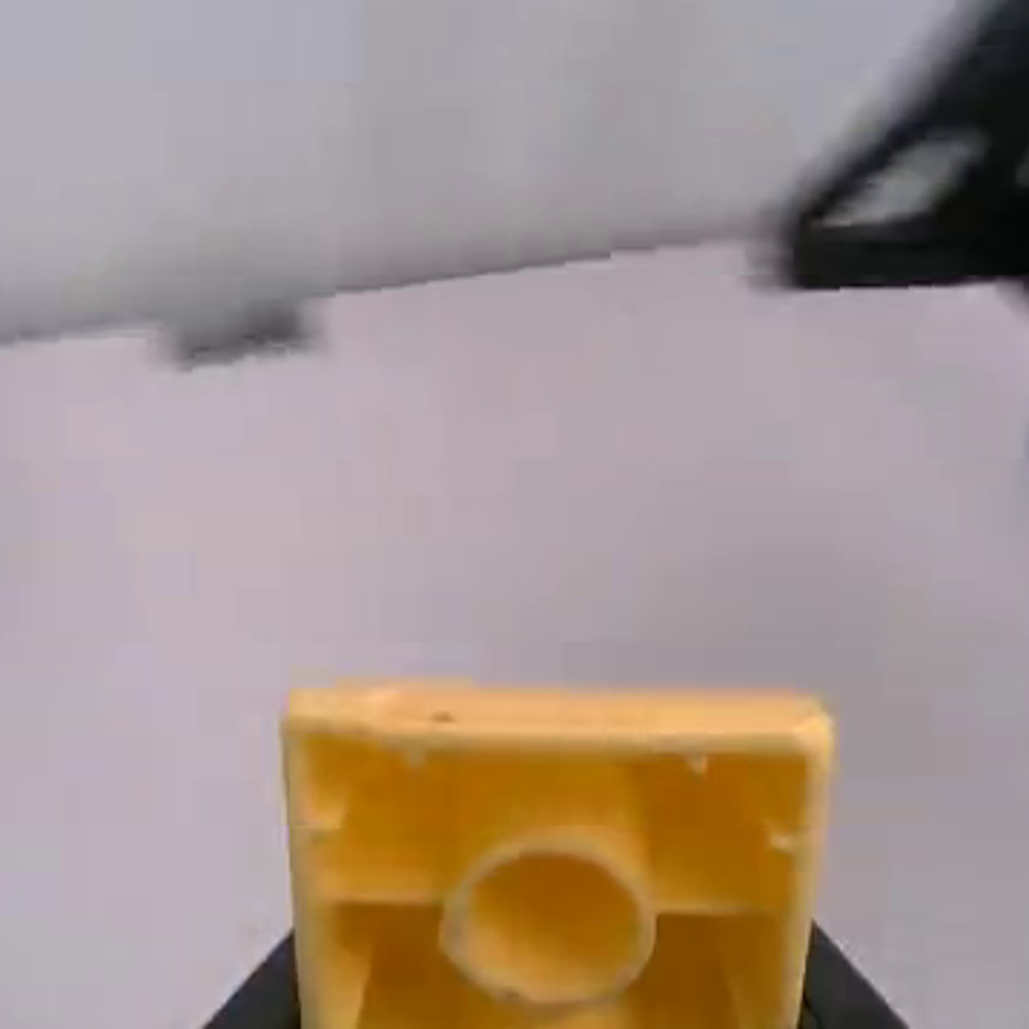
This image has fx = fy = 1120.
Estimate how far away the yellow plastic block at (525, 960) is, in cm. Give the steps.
True size ≈ 3.4 cm
Edges: (296, 960), (806, 960)
Size in pixels = 806 - 296 = 510 px
Distance from the camera = focal length · true size / size in pixels = 1120 · 3.4 / 510 = 7.5 cm
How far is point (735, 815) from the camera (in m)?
0.071
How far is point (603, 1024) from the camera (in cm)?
7.6
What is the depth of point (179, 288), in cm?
48.4
